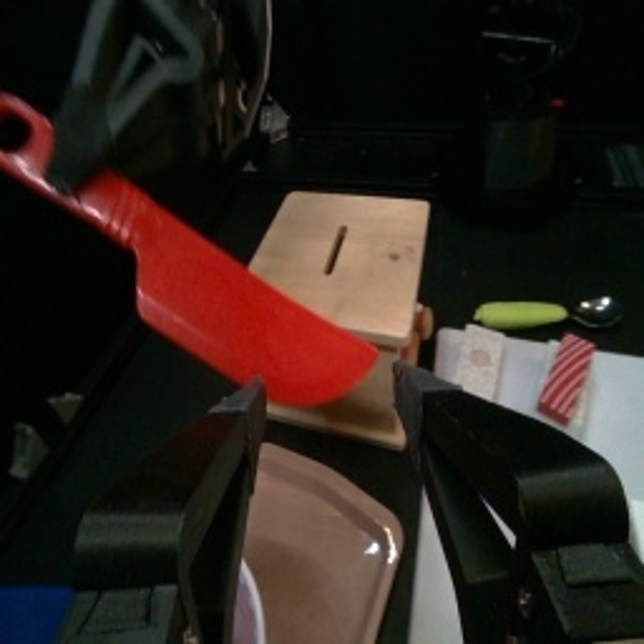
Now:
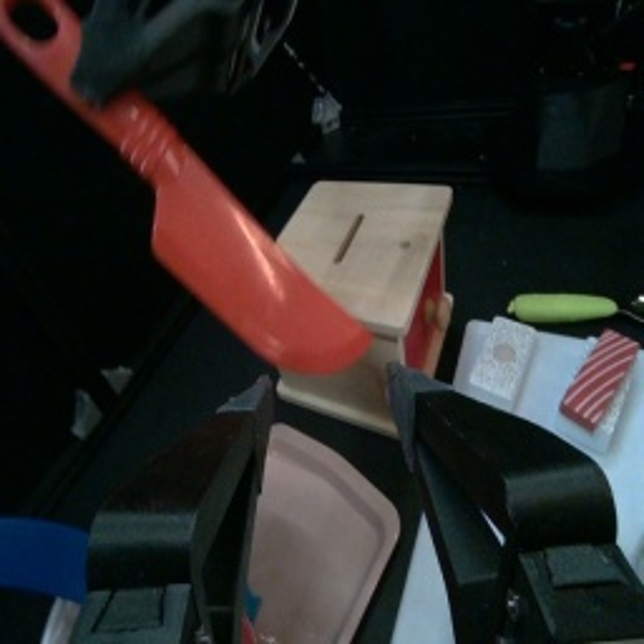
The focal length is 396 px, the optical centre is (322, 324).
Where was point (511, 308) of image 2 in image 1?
[478, 316]
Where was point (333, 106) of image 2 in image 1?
[281, 116]
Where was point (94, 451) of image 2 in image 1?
[39, 494]
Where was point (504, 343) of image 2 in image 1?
[478, 349]
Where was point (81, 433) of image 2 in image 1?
[22, 474]
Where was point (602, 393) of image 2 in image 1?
[572, 390]
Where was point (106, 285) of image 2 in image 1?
[52, 301]
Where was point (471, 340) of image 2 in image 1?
[445, 348]
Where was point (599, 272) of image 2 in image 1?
[547, 282]
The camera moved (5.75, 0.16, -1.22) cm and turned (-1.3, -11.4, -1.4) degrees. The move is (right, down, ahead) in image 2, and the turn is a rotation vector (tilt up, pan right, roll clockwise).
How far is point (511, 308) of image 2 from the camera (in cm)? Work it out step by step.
In image 1: (478, 316)
Lens distortion: small
With the camera's turn undone = (478, 316) rotated by (1.3, 11.4, 1.4) degrees = (579, 311)
Parallax in x = 579 − 511 = 68 px
Pixels from centre = 579 − 322 = 257 px
Depth = (focal length × move right − pixels from centre × move ahead) / parallax = (396 × 5.75 − 257 × (-1.22)) / 68 = (2277 − (-313.54)) / 68 = 2590.54 / 68 = 38.1 cm
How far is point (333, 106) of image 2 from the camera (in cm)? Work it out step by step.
In image 1: (281, 116)
Lens distortion: small, but non-square pixels can throw off triangulation
Depth ≈ 75.8 cm
